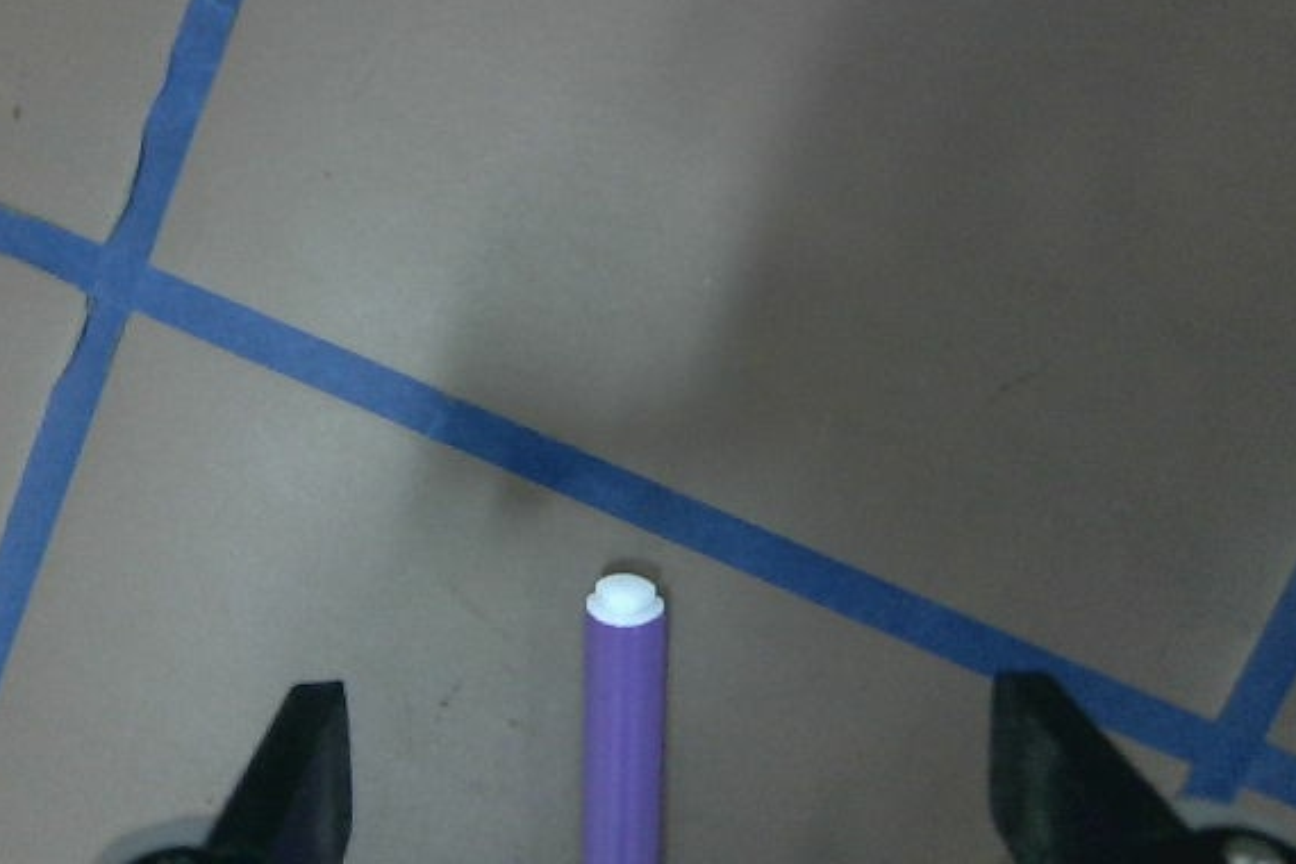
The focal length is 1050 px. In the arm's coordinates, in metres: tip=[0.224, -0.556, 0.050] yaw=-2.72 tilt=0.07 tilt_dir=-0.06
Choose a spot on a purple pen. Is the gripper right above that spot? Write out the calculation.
Purple pen: at (624, 608)
Spot straight below the gripper: (662, 598)
Error right in the picture ≈ -0.008 m
Error up in the picture ≈ -0.001 m
Picture right, in the arm's axes = (cos(yaw), sin(yaw)) = (cos(-2.72), sin(-2.72)) = (-0.912, -0.409)
Picture up, in the arm's axes = (-sin(yaw), cos(yaw)) = (0.409, -0.912)
Move = error right · picture right + error up · picture up = -0.008 · (-0.912, -0.409) + (-0.001) · (0.409, -0.912) = (0.007, 0.004) m
New position = tip + move = (0.224, -0.556) + (0.007, 0.004) = (0.231, -0.552) m
Length of the move = √(0.007² + 0.004²) = 0.008 m
Lined up (within 0.02 m)? 0.008 < 0.02, so yes
